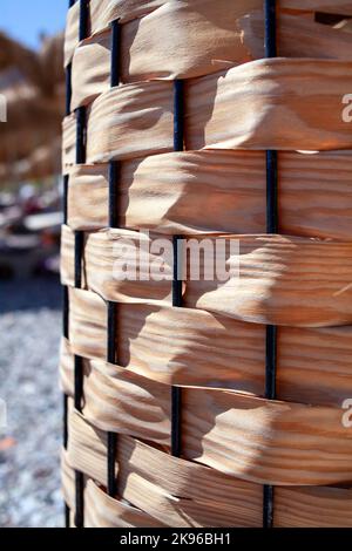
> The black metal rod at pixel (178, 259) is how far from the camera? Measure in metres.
0.585 metres
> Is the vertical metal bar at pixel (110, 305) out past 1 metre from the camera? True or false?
false
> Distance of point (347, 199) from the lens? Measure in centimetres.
55.0 centimetres
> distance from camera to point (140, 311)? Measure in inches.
24.0 inches
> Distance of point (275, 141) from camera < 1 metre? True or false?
true
